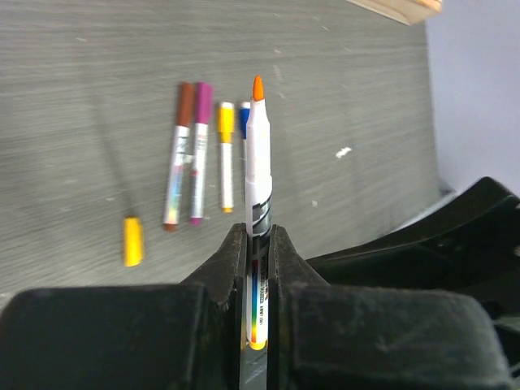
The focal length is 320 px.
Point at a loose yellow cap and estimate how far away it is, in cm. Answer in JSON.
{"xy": [132, 240], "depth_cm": 27.8}
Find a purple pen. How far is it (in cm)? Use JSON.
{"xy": [197, 149], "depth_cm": 31.1}
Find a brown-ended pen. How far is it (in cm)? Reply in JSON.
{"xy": [179, 154], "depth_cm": 30.0}
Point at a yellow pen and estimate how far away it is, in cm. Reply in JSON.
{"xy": [226, 154], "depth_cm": 33.1}
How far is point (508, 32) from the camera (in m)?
0.52
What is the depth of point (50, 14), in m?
0.24
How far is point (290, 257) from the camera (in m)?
0.10
